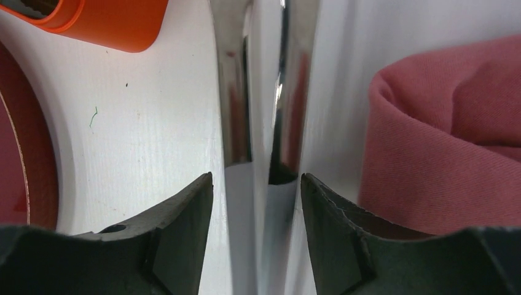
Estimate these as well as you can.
> Which side of the photo is the orange box located at <116, 24> not on, left or right? Format: JSON
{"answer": "right"}
> Would nudging the camera leftward bring the red plate located at <27, 163> closer to the middle of the view? Format: JSON
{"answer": "yes"}
